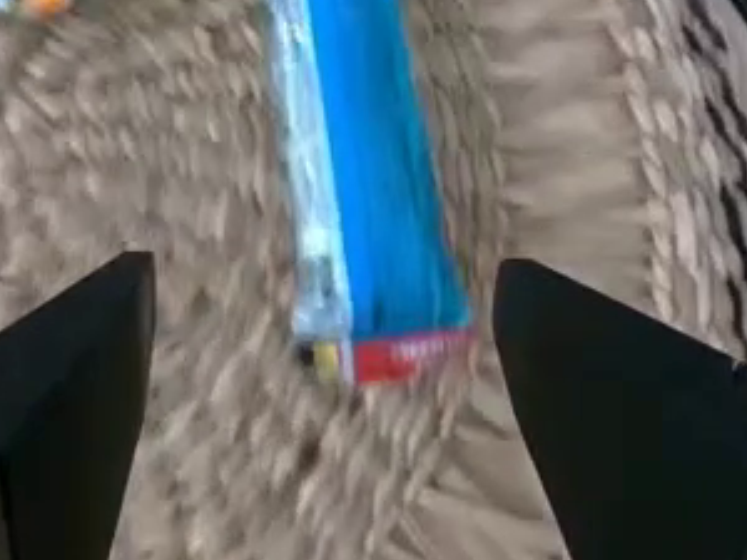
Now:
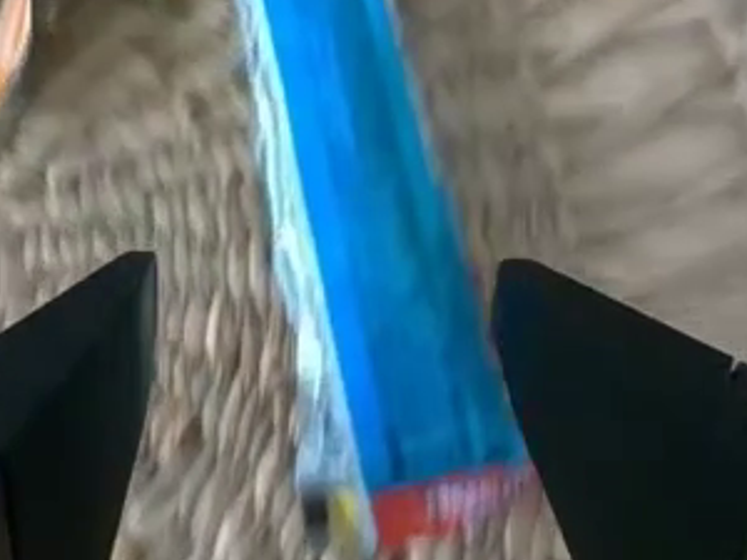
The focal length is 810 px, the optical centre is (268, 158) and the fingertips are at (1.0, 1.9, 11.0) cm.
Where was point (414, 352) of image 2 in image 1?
[400, 243]
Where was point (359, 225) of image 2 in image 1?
[368, 147]
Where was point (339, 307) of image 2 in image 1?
[349, 207]
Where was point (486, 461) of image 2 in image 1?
[440, 324]
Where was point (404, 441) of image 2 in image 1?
[386, 305]
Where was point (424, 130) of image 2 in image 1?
[414, 81]
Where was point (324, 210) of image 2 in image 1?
[341, 132]
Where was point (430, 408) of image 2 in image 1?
[407, 284]
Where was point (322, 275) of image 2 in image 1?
[335, 181]
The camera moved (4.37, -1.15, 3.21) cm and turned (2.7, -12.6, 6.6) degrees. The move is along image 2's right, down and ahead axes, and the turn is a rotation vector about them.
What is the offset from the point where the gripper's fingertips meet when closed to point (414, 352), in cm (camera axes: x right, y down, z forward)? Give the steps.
Match in image 1: (400, 243)
Lens distortion: small
Without the rotation = (400, 243) rotated by (-2.7, 12.6, -6.6) degrees = (606, 261)
Shift in x = 606 − 414 = 192 px
Pixels from centre = 606 − 268 = 338 px
Depth = (focal length × move right − pixels from centre × move ahead) ÷ shift = (810 × 4.37 − 338 × 3.21) ÷ 192 = (3539.7 − 1084.98) ÷ 192 = 2454.72 ÷ 192 = 12.8 cm
Right of the camera = (x − centre x) × depth ÷ focal length = (414 − 268) × 12.8 ÷ 810 = 2.3 cm
Down from the camera = (y − centre y) × depth ÷ focal length = (352 − 158) × 12.8 ÷ 810 = 3.1 cm
From the fingertips = (right, down, depth) − fingertips = (2.3, 3.1, 12.8) − (1.0, 1.9, 11.0) = (1.3, 1.2, 1.8) cm
Between the fingers? maybe
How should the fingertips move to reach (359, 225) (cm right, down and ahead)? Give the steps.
Match in image 1: (368, 147)
Lens distortion: small
Without the rotation = (368, 147) rotated by (-2.7, 12.6, -6.6) degrees = (557, 163)
Shift in x = 557 − 359 = 198 px
Pixels from centre = 557 − 268 = 289 px
Depth = (focal length × move right − pixels from centre × move ahead) ÷ shift = (810 × 4.37 − 289 × 3.21) ÷ 198 = (3539.7 − 927.69) ÷ 198 = 2612.01 ÷ 198 = 13.2 cm
Right of the camera = (x − centre x) × depth ÷ focal length = (359 − 268) × 13.2 ÷ 810 = 1.5 cm
Down from the camera = (y − centre y) × depth ÷ focal length = (225 − 158) × 13.2 ÷ 810 = 1.1 cm
From the fingertips = (right, down, depth) − fingertips = (1.5, 1.1, 13.2) − (1.0, 1.9, 11.0) = (0.5, -0.8, 2.2) cm
Between the fingers? no
